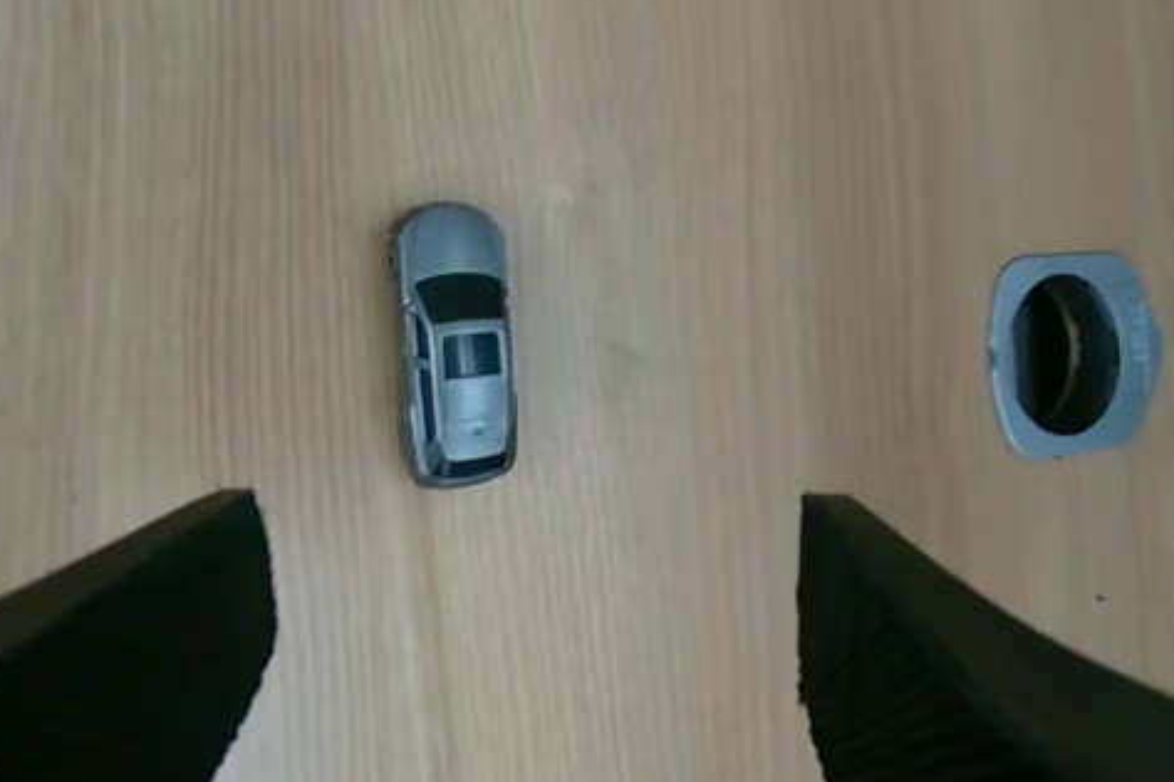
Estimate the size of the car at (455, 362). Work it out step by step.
Actual size ≈ 6.7 cm
Endpoints: (446, 203), (463, 482)
Apparent size = √((463 - 446)² + (482 - 203)²) = 280 px
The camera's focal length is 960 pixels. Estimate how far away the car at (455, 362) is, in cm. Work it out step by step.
Distance = focal length × actual size / apparent size = 960 × 6.7 / 280 = 23.0 cm
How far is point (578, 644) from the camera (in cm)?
25.5
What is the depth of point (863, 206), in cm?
30.2
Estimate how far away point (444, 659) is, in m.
0.24
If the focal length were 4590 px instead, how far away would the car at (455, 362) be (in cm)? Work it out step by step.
Distance = focal length × actual size / apparent size = 4590 × 6.7 / 280 = 109.8 cm
